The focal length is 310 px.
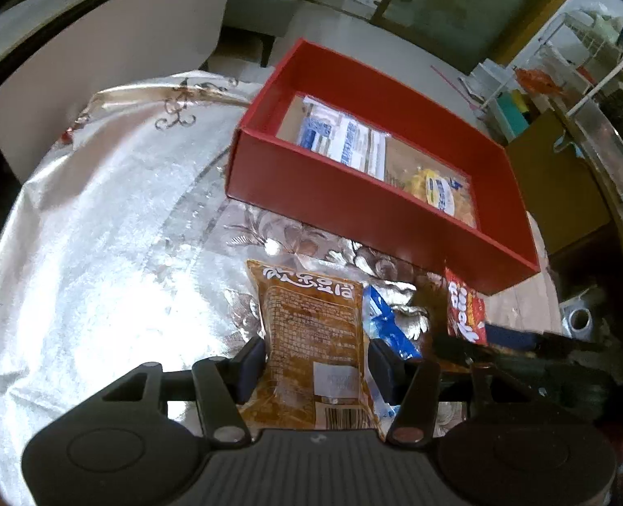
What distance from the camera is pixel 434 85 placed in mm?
1159

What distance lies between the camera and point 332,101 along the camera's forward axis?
324mm

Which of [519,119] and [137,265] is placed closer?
[137,265]

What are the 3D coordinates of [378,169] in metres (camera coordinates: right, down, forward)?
(0.061, -0.078, 0.269)

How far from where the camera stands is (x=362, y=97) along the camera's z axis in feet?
1.028

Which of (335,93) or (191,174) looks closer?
(191,174)

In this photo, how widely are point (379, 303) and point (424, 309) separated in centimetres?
5.4

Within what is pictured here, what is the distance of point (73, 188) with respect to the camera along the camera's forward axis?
0.176 meters

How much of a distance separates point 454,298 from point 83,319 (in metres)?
0.282

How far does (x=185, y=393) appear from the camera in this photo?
0.284 ft

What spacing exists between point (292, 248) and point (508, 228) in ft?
0.780

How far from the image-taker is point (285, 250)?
0.741ft

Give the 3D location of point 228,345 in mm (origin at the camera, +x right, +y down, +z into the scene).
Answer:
(-53, 58, 182)

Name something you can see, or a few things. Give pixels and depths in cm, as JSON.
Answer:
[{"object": "brown snack packet", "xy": [311, 329], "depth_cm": 15.2}, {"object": "blue packet", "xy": [380, 321], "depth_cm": 21.2}, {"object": "red box", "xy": [356, 210], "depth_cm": 21.6}, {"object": "worktop", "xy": [111, 243], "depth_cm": 18.0}]

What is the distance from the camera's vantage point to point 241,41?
809mm

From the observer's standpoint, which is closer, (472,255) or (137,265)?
(137,265)

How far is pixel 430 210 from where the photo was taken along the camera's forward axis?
20.0 centimetres

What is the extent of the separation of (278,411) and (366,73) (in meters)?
0.323
